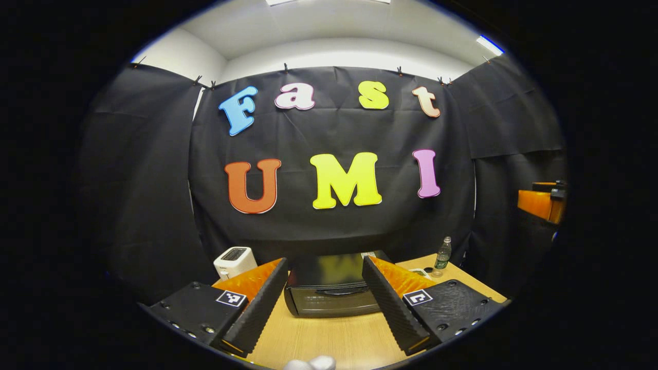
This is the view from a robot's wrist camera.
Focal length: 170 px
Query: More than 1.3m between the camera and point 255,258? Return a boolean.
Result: False
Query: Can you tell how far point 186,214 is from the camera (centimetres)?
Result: 59.3cm.
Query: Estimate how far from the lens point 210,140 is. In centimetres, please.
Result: 69.1cm.
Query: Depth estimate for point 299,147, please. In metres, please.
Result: 0.721m.
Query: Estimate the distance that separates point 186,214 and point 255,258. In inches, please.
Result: 17.3in.
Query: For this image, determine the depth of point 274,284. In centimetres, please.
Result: 9.8cm.
